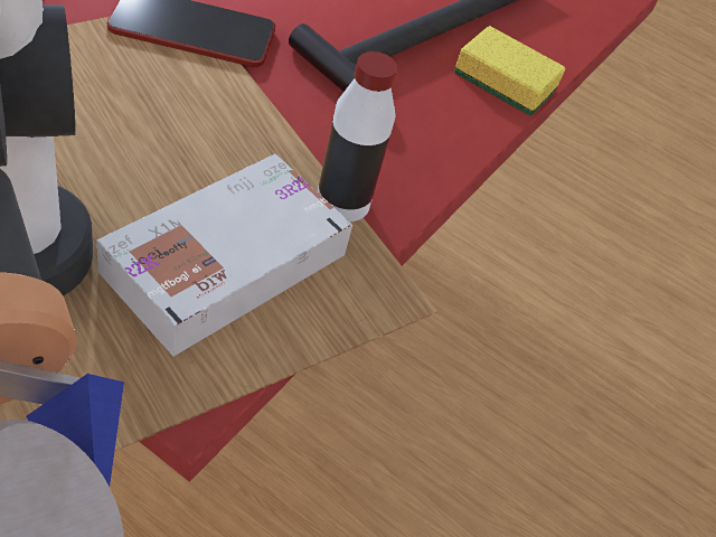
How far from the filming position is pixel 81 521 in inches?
15.03

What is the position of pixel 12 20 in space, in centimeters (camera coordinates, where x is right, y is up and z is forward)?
(-19.3, 13.8, 51.3)

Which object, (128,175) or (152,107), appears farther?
(152,107)

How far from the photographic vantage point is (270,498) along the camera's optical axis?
1601 mm

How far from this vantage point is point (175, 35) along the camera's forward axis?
878 mm

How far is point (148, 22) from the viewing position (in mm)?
883

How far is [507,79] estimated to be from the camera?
0.91 metres

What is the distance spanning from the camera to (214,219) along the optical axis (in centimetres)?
69.6

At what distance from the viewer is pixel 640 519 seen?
67.43 inches

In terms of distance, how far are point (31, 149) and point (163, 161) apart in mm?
205

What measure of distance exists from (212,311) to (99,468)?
0.23 meters

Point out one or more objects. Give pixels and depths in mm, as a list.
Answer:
- box (222, 252): 677 mm
- phone (195, 28): 891 mm
- sponge (509, 69): 908 mm
- hammer (386, 41): 912 mm

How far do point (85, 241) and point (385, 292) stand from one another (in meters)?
0.23

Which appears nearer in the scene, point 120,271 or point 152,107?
point 120,271

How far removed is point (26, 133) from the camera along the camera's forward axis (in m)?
0.56

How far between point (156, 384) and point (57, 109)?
20.3 cm

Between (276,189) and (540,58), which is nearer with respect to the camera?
(276,189)

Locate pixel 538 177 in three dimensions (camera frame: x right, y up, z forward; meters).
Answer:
(0.446, 0.225, 2.281)
